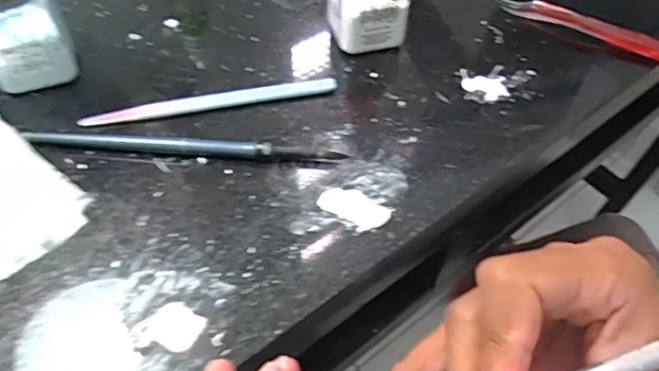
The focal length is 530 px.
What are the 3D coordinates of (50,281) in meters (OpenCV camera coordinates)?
(-0.124, 0.043, 0.237)

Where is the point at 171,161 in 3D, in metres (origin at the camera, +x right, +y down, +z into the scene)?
(-0.082, -0.013, 0.278)

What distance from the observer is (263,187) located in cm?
27.1

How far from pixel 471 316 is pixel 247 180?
5.36 inches

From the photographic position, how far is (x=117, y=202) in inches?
10.34

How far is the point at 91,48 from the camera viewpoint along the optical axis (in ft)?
1.074

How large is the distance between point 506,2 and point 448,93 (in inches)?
4.92

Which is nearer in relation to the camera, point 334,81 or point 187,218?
point 187,218

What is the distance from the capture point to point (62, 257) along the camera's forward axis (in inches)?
9.62

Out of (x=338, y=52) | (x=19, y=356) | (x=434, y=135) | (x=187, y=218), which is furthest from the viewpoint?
(x=338, y=52)

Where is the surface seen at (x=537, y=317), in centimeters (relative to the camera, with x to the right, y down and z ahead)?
(6.4, 4.1, 16.4)

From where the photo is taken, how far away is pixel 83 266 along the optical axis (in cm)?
24.2

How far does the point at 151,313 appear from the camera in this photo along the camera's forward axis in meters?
0.230

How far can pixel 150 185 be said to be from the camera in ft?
0.884

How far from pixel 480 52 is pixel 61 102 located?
0.823ft

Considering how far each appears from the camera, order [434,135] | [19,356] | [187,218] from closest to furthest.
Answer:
[19,356], [187,218], [434,135]

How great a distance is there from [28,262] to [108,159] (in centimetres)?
6.4

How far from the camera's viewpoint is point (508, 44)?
33.9 centimetres

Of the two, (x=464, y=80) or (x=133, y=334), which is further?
(x=464, y=80)

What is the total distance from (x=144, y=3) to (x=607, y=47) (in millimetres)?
318

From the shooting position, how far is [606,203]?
102.2cm

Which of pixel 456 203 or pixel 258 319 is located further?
pixel 456 203

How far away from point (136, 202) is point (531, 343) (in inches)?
7.50
